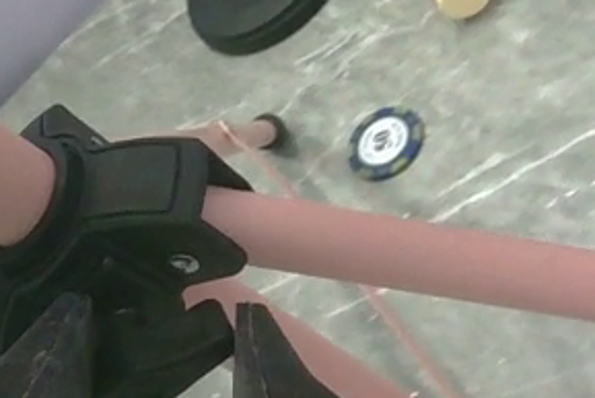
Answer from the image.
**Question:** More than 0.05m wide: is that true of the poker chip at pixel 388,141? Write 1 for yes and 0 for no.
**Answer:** 0

